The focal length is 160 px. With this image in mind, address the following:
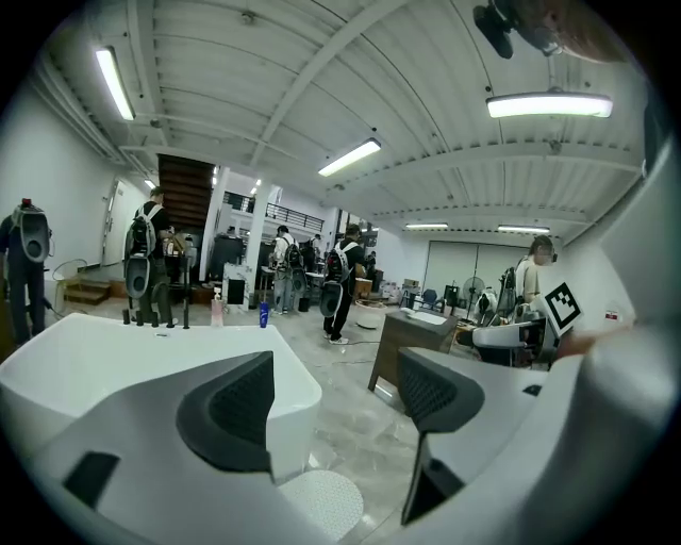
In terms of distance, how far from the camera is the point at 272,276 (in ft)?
10.511

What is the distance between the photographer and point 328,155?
7.708ft

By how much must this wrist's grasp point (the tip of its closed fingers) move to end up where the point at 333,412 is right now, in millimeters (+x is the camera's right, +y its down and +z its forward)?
(-14, 973, 858)

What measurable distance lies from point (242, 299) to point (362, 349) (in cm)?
205.9

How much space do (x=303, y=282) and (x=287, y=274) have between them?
0.335 metres

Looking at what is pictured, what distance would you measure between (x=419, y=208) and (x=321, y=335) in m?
3.756

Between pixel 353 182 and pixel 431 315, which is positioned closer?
pixel 431 315

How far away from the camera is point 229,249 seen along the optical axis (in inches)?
108.28

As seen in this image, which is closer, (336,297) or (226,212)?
(336,297)

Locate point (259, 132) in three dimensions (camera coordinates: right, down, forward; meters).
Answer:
(-1.116, -2.100, 1.792)

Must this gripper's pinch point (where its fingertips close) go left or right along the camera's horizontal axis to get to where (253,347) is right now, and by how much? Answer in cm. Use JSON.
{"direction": "left", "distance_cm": 45.4}

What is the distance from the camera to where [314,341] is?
210.0 cm

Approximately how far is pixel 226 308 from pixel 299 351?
4.885 ft

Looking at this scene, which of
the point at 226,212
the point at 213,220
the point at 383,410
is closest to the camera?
the point at 383,410

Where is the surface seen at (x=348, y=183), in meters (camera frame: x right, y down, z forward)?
(0.300, -1.933, 3.166)

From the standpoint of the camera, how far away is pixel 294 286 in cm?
286.8

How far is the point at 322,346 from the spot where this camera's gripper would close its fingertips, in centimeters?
208.7

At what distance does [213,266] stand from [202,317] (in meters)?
1.144

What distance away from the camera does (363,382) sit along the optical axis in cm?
136.2

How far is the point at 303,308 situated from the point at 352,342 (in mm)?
1409

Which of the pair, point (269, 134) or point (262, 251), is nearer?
point (269, 134)

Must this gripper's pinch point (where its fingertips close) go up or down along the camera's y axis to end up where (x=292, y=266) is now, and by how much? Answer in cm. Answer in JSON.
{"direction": "up", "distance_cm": 17.7}

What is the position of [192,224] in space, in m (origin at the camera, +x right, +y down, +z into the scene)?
(-3.447, -1.206, 3.045)

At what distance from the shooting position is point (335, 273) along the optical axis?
200.9 centimetres

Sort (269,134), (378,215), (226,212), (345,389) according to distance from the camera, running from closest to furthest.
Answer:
(345,389) < (269,134) < (226,212) < (378,215)

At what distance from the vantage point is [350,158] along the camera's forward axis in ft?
6.212

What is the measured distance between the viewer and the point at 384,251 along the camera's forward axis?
5250 mm
